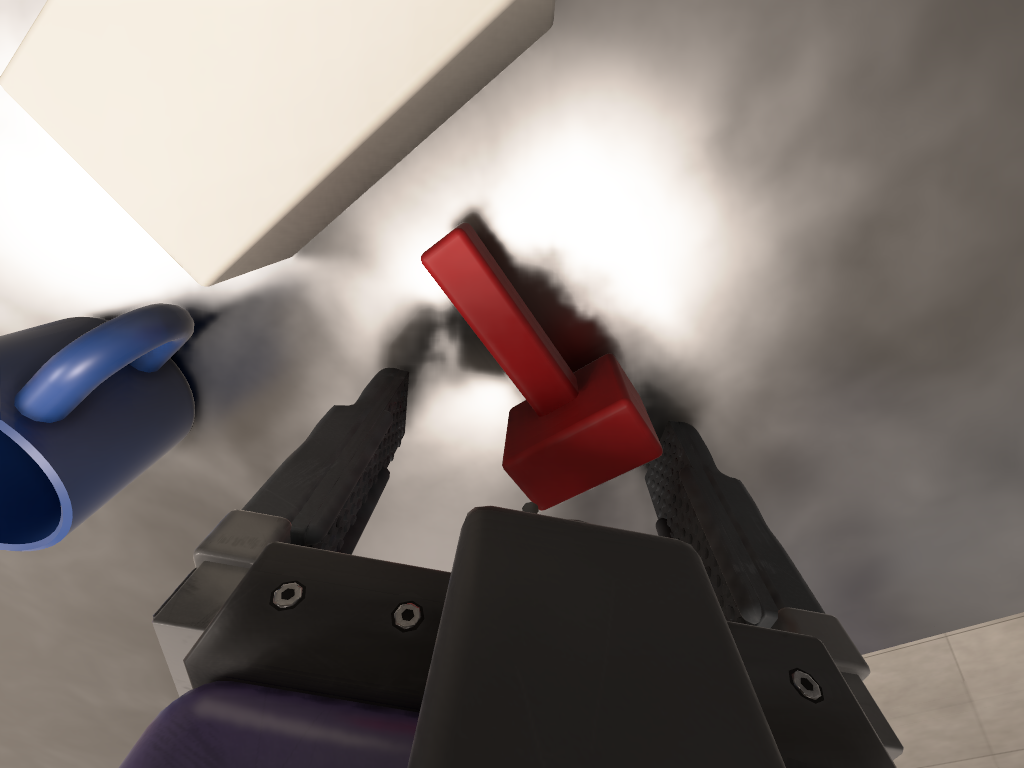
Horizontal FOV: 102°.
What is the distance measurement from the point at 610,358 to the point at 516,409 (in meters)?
0.04

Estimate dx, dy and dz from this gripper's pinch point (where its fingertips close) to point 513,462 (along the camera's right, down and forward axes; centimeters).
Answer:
(-0.7, 0.5, -4.2)

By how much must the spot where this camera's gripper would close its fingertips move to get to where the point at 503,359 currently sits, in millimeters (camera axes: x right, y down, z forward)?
(-10, -23, -41)

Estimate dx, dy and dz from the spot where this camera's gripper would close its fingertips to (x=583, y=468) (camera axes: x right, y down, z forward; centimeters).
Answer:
(1.2, 0.7, -4.3)

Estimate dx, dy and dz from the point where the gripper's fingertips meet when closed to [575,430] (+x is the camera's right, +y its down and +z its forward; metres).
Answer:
(0.009, -0.004, -0.049)

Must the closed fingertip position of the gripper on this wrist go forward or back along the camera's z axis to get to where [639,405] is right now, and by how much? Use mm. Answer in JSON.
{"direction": "back", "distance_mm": 40}

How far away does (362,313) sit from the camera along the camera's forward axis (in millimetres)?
141

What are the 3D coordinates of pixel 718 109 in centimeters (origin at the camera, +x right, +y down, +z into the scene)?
(5.4, -7.2, 10.9)

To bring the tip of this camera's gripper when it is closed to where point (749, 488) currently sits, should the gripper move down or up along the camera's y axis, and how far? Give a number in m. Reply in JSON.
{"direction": "down", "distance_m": 0.025}

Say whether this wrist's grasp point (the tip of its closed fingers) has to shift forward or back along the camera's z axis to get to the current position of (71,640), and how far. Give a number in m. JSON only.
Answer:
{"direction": "forward", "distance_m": 0.089}

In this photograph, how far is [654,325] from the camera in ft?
0.45

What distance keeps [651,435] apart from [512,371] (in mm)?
41

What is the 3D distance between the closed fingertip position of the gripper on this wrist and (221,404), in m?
0.12

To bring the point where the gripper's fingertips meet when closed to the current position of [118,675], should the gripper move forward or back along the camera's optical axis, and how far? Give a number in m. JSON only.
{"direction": "forward", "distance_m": 0.104}

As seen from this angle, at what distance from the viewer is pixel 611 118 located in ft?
0.36

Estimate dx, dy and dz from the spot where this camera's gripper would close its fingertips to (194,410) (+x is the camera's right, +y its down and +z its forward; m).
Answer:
(-0.129, -0.006, 0.002)

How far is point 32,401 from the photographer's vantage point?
10.5cm

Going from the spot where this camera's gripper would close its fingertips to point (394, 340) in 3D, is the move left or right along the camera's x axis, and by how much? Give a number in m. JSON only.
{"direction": "left", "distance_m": 0.048}

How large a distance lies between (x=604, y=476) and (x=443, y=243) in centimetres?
7.4

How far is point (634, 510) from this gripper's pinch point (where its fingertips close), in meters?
0.06
